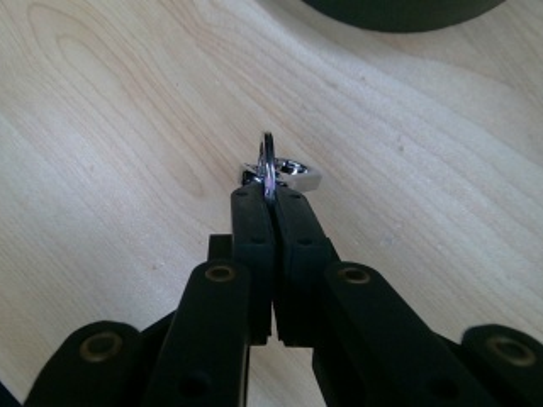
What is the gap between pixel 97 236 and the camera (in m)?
0.166

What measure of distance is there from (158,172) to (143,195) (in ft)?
0.043

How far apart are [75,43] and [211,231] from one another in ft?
0.364

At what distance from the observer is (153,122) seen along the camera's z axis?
0.168 metres

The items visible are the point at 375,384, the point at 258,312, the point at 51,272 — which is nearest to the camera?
the point at 375,384

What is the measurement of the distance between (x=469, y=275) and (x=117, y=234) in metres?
0.160

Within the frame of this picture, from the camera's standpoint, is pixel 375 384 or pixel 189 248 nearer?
pixel 375 384

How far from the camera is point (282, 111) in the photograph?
170mm

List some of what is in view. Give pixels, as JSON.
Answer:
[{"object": "clasp", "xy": [275, 167]}]

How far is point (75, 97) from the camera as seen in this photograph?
166 millimetres

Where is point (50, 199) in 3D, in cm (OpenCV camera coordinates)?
(-10.5, -0.2, 16.6)

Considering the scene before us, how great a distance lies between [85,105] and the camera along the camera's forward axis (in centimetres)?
16.7

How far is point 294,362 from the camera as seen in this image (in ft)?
0.556

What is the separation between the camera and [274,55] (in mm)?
170

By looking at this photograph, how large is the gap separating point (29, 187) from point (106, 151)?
0.041 meters

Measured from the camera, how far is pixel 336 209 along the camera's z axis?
17.1 centimetres

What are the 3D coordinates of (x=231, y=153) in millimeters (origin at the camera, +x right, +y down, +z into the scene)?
(-19, -23, 169)

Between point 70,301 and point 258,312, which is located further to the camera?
point 70,301
